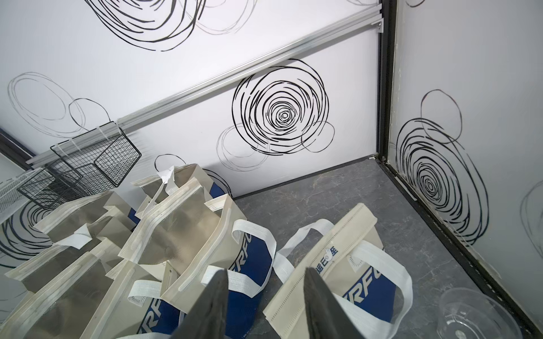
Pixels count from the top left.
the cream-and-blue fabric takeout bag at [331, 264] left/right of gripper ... right
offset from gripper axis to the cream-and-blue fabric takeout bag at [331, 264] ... right 8.7 centimeters / down 13.4 centimeters
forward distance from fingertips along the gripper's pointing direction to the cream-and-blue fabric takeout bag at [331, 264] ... 11.3 centimeters
